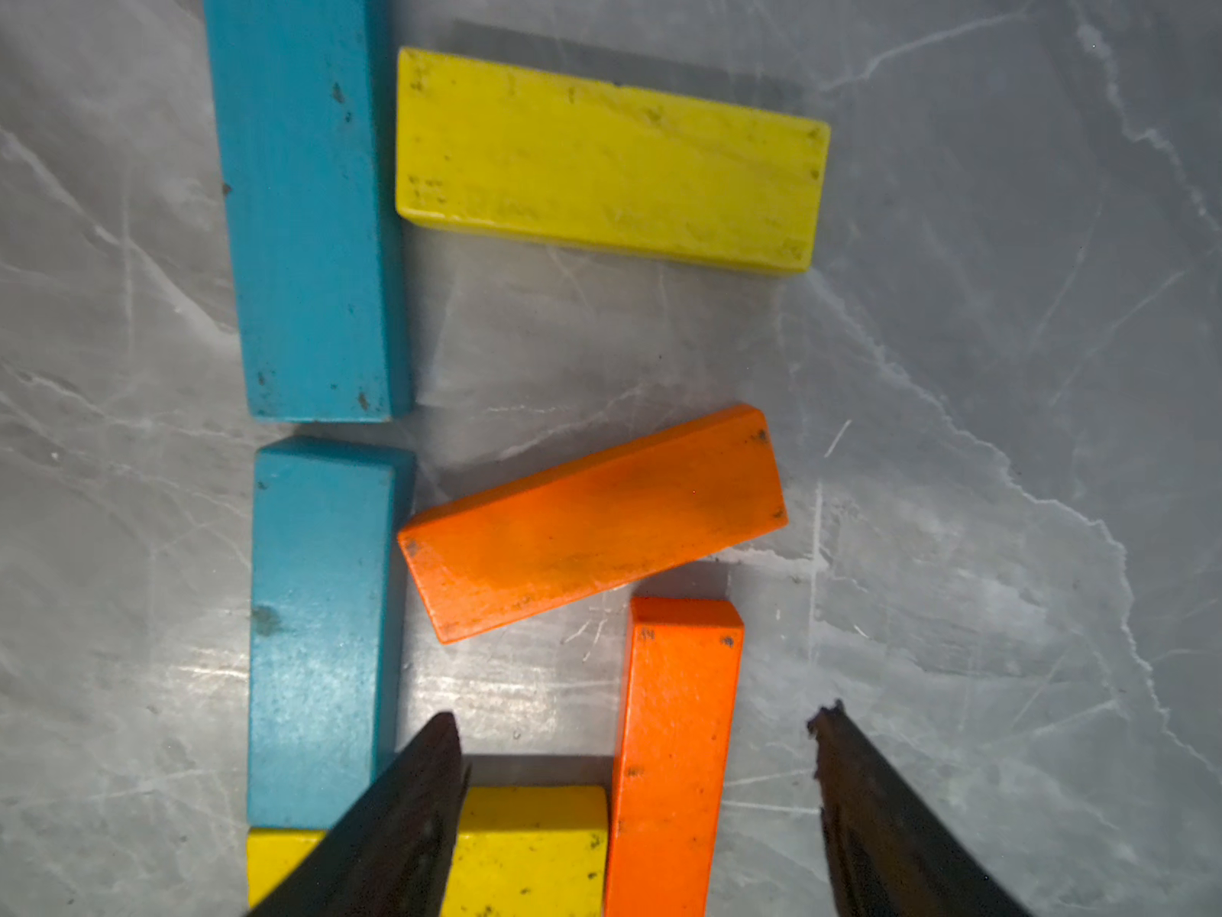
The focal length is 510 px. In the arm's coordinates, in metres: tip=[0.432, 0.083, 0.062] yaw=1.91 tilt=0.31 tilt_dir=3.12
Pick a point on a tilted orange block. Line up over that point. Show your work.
Tilted orange block: at (597, 524)
Where the gripper would land: (627, 634)
Offset right in the picture ~ -0.007 m
Offset up in the picture ~ 0.028 m
Picture right, in the arm's axes = (cos(yaw), sin(yaw)) = (cos(1.91), sin(1.91)) = (-0.333, 0.943)
Picture up, in the arm's axes = (-sin(yaw), cos(yaw)) = (-0.943, -0.333)
Move = offset right * picture right + offset up * picture up = -0.007 * (-0.333, 0.943) + 0.028 * (-0.943, -0.333) = (-0.024, -0.016) m
Goal = tip + move = (0.432, 0.083) + (-0.024, -0.016) = (0.408, 0.067) m
Length of the move = sqrt((-0.024)**2 + (-0.016)**2) = 0.029 m
Lined up to begin with (within 0.02 m)? 0.029 >= 0.02, so no
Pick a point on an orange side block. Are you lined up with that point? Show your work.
Orange side block: at (677, 755)
Where the gripper would land: (627, 634)
Offset right in the picture ~ 0.014 m
Offset up in the picture ~ -0.033 m
Picture right, in the arm's axes = (cos(yaw), sin(yaw)) = (cos(1.91), sin(1.91)) = (-0.333, 0.943)
Picture up, in the arm's axes = (-sin(yaw), cos(yaw)) = (-0.943, -0.333)
Move = offset right * picture right + offset up * picture up = 0.014 * (-0.333, 0.943) + (-0.033) * (-0.943, -0.333) = (0.026, 0.024) m
Goal = tip + move = (0.432, 0.083) + (0.026, 0.024) = (0.458, 0.107) m
Length of the move = sqrt(0.026**2 + 0.024**2) = 0.035 m
Lined up (within 0.02 m)? 0.035 >= 0.02, so no
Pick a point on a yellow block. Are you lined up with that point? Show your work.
Yellow block: at (605, 159)
Where the gripper would land: (627, 634)
Offset right in the picture ~ -0.005 m
Offset up in the picture ~ 0.103 m
Picture right, in the arm's axes = (cos(yaw), sin(yaw)) = (cos(1.91), sin(1.91)) = (-0.333, 0.943)
Picture up, in the arm's axes = (-sin(yaw), cos(yaw)) = (-0.943, -0.333)
Move = offset right * picture right + offset up * picture up = -0.005 * (-0.333, 0.943) + 0.103 * (-0.943, -0.333) = (-0.095, -0.039) m
Goal = tip + move = (0.432, 0.083) + (-0.095, -0.039) = (0.337, 0.044) m
Length of the move = sqrt((-0.095)**2 + (-0.039)**2) = 0.103 m
Lined up (within 0.02 m)? 0.103 >= 0.02, so no
